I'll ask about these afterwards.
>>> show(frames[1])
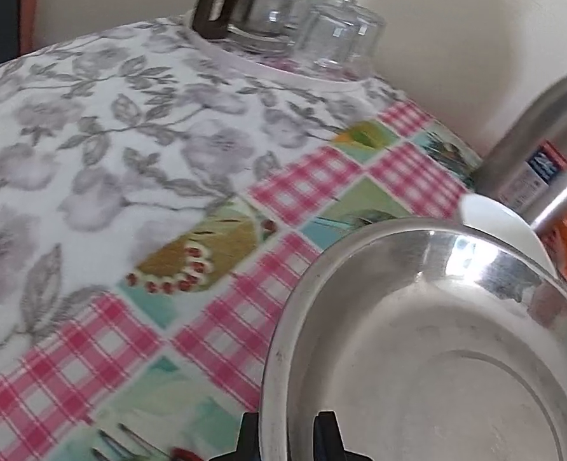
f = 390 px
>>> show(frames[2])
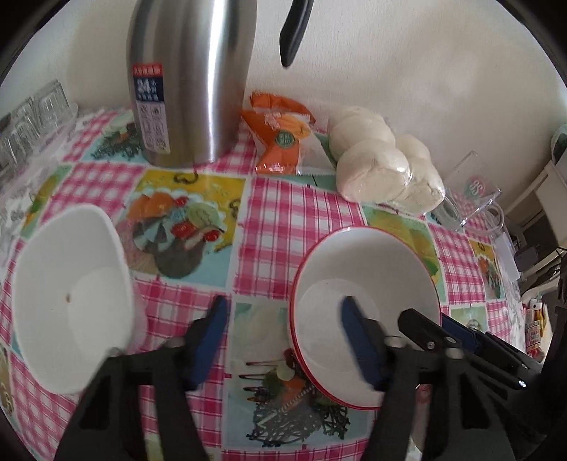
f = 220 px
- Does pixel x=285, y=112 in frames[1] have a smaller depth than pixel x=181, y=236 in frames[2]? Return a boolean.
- false
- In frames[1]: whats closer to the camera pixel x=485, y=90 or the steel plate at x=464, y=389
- the steel plate at x=464, y=389
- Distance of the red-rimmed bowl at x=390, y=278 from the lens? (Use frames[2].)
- 151mm
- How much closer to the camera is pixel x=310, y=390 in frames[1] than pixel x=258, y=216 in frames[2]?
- 68mm
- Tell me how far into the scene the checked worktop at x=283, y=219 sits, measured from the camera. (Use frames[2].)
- 199mm
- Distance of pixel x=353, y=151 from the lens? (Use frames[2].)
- 192mm
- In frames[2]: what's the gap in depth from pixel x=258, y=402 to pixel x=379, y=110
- 163mm
